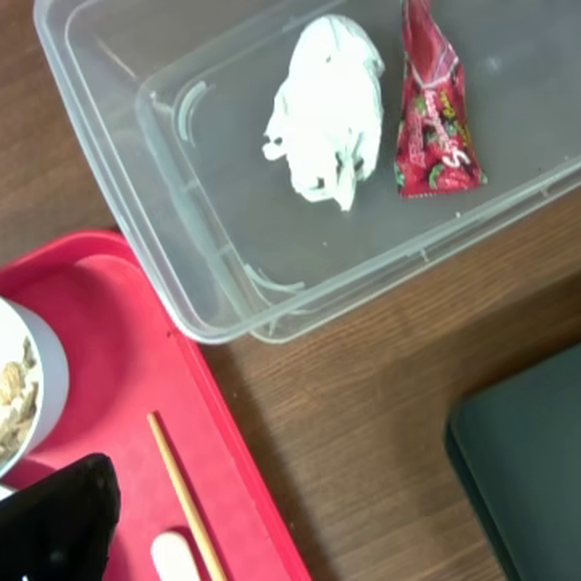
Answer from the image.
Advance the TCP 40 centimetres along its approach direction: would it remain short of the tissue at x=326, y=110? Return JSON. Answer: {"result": false}
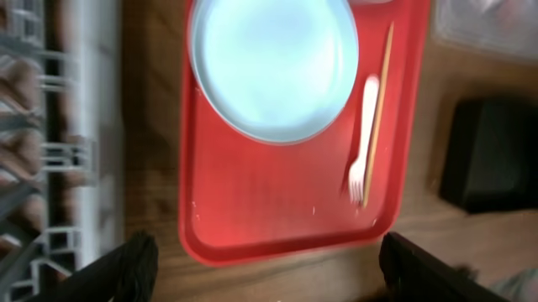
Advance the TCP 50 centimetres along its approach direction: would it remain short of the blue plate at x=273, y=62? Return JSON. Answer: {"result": false}
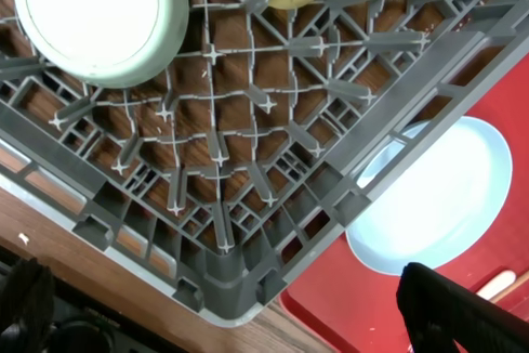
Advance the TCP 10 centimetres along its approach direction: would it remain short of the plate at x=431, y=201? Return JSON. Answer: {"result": true}
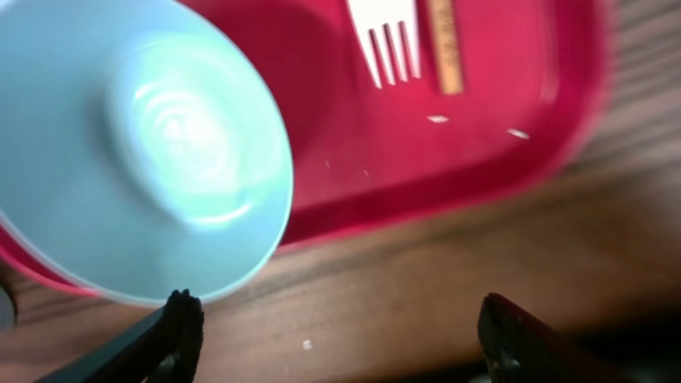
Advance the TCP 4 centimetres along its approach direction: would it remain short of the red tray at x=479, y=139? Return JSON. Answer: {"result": true}
